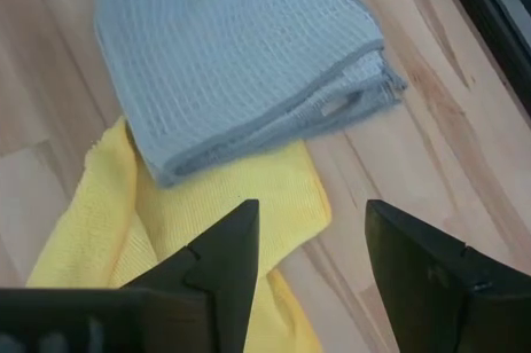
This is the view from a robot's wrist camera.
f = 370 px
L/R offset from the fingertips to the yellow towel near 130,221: 3.7 inches left.
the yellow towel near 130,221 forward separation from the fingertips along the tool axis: 3.3 inches.
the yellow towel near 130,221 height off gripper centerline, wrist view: 2.2 inches down.
